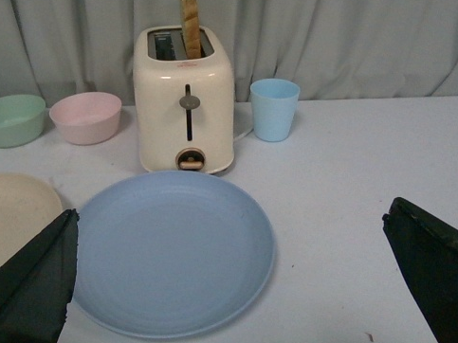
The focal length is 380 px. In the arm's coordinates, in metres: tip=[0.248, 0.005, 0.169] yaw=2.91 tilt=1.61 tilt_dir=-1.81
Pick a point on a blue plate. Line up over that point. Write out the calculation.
Blue plate: at (176, 244)
Spot straight below the gripper: below the image
Error right in the image: about -0.027 m
Error up in the image: about 0.236 m
Image right, in the arm's axes = (cos(yaw), sin(yaw)) = (cos(2.91), sin(2.91)) = (-0.973, 0.230)
Image up, in the arm's axes = (-sin(yaw), cos(yaw)) = (-0.230, -0.973)
Move = error right * image right + error up * image up = -0.027 * (-0.973, 0.230) + 0.236 * (-0.230, -0.973) = (-0.028, -0.236) m
New position = tip + move = (0.248, 0.005) + (-0.028, -0.236) = (0.220, -0.231) m
Distance to move = sqrt((-0.028)^2 + (-0.236)^2) = 0.238 m
Lined up before moving (within 0.02 m)? 0.238 >= 0.02, so no
